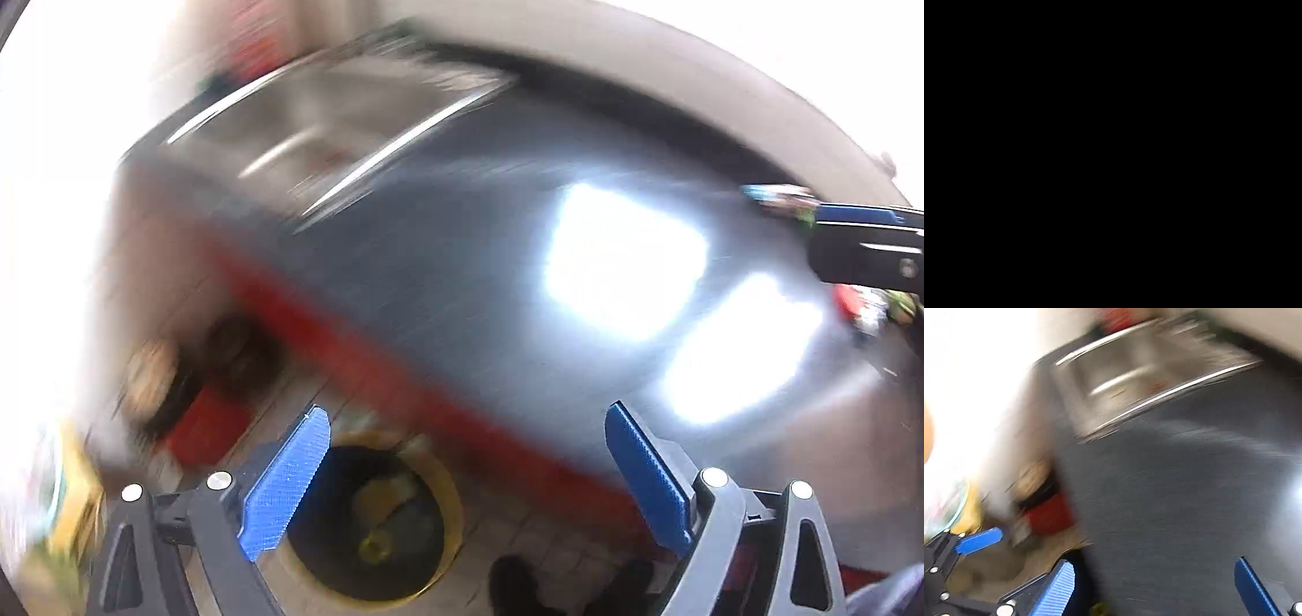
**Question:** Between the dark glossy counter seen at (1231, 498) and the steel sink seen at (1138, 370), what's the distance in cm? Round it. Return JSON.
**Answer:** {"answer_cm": 68}

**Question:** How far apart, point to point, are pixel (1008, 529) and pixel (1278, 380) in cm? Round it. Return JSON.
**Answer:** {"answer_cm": 136}

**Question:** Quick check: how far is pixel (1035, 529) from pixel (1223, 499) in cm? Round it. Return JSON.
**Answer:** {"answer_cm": 111}

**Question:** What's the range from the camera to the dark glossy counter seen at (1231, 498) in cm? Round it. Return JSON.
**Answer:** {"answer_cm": 26}

